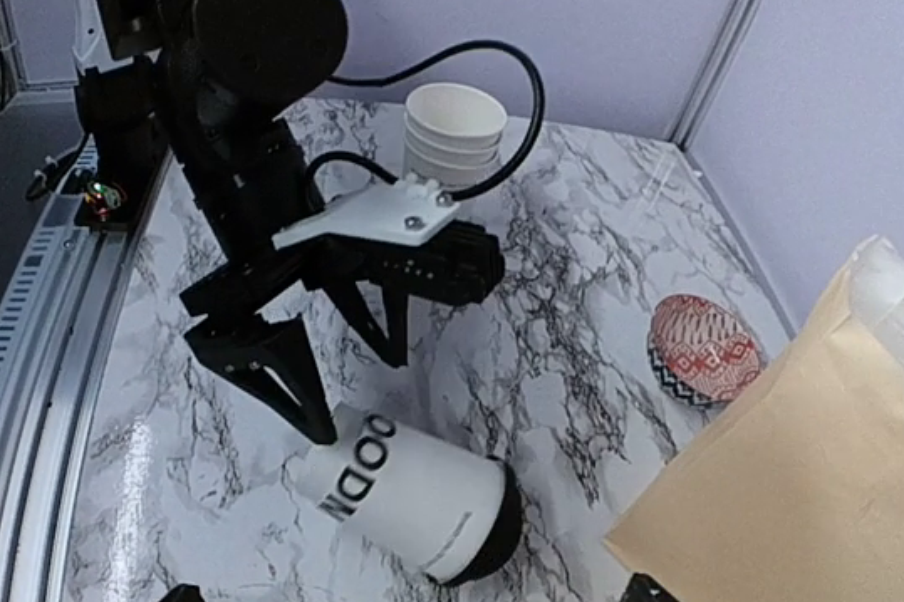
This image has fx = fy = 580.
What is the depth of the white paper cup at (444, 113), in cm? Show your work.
Actual span ≈ 8.6 cm
Opposite edges: (406, 103), (503, 128)
Span in pixels = √((503 - 406)² + (128 - 103)²) = 100 px
Depth = focal length × actual span / span in pixels = 580 × 8.6 / 100 = 49.9 cm
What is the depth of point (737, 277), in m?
0.624
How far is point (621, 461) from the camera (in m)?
0.444
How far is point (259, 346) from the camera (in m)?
0.239
